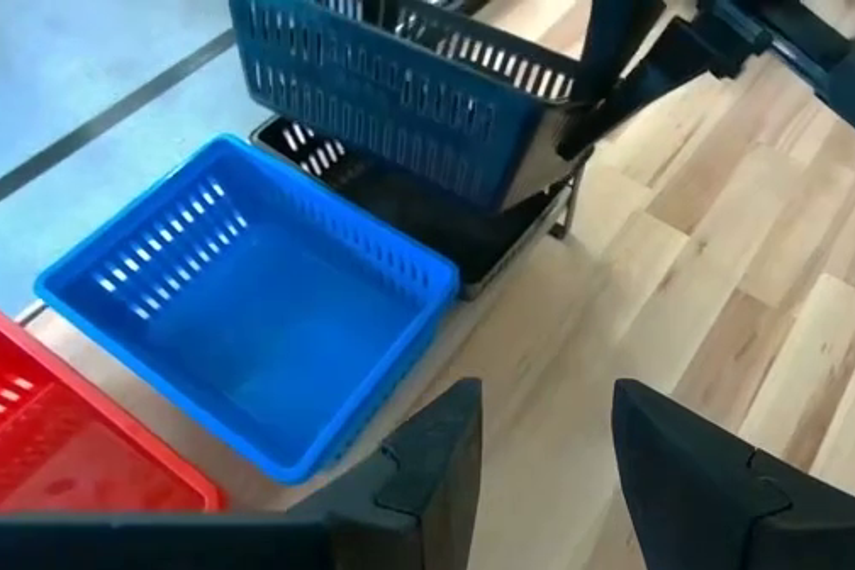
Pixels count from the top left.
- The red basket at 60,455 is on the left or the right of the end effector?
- Left
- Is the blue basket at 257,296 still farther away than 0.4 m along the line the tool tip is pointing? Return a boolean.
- False
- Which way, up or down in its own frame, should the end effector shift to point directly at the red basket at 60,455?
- Down
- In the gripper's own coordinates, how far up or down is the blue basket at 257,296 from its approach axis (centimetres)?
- 4.2 cm down
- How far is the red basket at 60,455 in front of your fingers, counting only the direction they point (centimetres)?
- 13.9 cm
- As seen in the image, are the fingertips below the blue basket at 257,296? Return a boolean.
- True
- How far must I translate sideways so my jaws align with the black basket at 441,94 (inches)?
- 1.5 in to the left
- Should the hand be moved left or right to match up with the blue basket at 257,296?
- Left
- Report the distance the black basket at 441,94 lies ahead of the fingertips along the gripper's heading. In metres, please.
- 0.157 m
